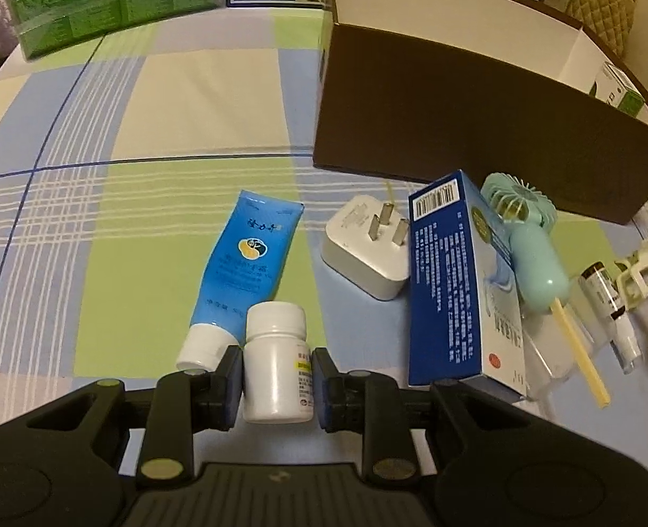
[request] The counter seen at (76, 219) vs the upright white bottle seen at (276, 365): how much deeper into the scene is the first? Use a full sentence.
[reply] Taking the upright white bottle seen at (276, 365) as the reference, the counter seen at (76, 219) is farther away by 104mm.
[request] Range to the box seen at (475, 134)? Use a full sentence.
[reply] Looking through the camera, the box seen at (475, 134) is about 261mm away.
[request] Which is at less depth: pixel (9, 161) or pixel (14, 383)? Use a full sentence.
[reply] Measured from the camera, the closer of pixel (9, 161) and pixel (14, 383) is pixel (14, 383).
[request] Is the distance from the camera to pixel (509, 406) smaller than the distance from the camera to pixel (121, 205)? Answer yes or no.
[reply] yes
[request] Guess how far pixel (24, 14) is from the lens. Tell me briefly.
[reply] The z-distance from the camera to pixel (24, 14) is 284mm.
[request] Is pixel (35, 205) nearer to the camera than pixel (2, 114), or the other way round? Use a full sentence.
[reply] Out of pixel (2, 114) and pixel (35, 205), closest to the camera is pixel (35, 205).
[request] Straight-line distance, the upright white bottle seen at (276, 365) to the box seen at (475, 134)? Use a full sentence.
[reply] A string stretched from the upright white bottle seen at (276, 365) to the box seen at (475, 134) would measure 219mm.
